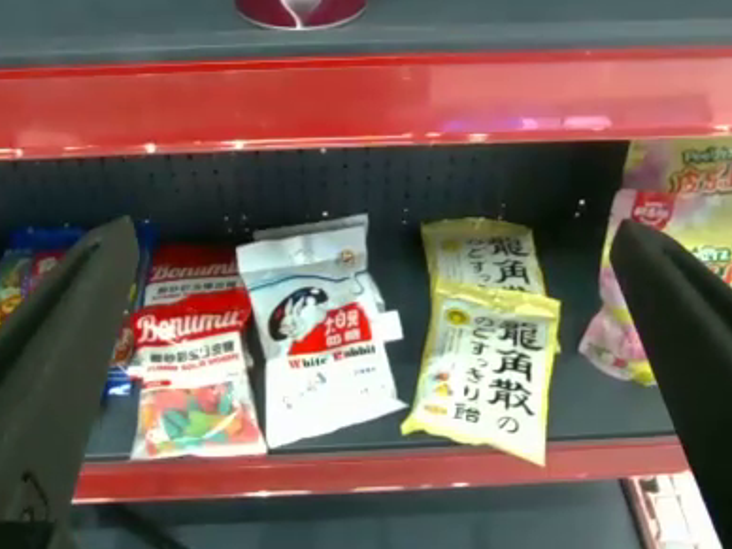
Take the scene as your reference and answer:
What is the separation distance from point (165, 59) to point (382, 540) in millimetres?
816

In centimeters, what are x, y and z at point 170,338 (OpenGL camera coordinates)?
(-19.8, -6.6, -62.4)

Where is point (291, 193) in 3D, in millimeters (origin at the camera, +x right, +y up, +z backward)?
(-89, 95, -734)

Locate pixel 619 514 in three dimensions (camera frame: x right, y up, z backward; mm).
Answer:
(375, -357, -964)

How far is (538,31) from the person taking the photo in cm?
28.7

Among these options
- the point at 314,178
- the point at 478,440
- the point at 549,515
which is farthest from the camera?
the point at 549,515

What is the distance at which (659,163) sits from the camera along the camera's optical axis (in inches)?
26.33

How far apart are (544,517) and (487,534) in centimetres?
9.1

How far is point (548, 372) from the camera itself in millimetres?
635

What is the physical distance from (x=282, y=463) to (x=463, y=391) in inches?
7.34

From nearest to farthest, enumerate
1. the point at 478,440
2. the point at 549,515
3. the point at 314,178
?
the point at 478,440
the point at 314,178
the point at 549,515

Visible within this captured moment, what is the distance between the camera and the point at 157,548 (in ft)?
2.941

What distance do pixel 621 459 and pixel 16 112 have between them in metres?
0.596

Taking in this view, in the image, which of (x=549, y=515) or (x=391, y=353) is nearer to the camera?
(x=391, y=353)

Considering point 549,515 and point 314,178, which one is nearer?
point 314,178

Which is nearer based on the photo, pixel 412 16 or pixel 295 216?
pixel 412 16

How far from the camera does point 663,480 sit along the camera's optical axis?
3.259ft

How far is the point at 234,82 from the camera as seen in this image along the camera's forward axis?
274mm

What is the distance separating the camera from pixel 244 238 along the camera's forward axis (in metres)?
0.759

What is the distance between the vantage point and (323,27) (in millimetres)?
286

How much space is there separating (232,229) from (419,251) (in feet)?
0.757

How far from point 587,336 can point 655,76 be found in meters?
0.415

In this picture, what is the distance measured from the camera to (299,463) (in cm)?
59.1
